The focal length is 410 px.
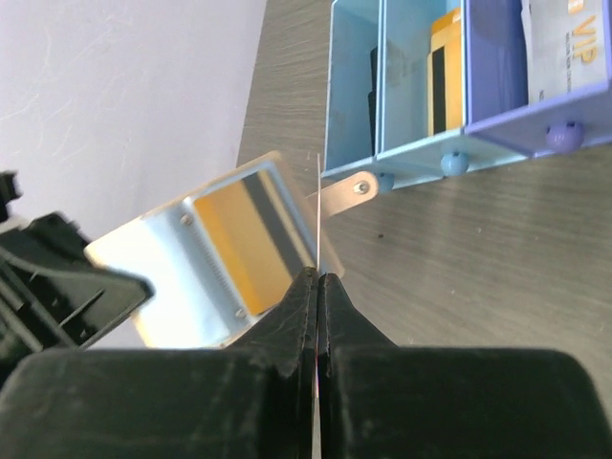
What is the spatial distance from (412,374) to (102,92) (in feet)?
2.487

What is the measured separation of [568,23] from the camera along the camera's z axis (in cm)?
23.7

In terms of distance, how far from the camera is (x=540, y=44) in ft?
0.822

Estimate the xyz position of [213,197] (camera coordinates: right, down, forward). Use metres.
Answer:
(-0.061, -0.021, 0.278)

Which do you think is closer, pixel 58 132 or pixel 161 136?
pixel 58 132

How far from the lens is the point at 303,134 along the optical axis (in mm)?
546

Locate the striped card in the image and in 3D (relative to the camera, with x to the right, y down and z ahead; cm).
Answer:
(250,245), at (-3.7, 1.1, 28.3)

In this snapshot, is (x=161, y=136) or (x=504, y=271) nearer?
(x=504, y=271)

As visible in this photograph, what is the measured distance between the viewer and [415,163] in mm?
302

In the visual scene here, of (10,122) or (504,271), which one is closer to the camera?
(504,271)

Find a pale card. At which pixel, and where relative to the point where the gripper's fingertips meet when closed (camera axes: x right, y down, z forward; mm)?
(564, 49), offset (150, -125, 88)

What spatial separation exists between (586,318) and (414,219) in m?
0.158

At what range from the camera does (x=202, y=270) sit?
0.276 metres

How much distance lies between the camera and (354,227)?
43.5 cm

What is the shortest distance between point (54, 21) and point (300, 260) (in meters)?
0.592

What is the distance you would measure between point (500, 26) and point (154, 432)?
30.1 cm

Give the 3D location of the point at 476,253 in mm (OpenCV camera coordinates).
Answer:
(129, 18, 306)

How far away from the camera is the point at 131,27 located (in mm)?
671

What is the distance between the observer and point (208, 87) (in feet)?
2.457
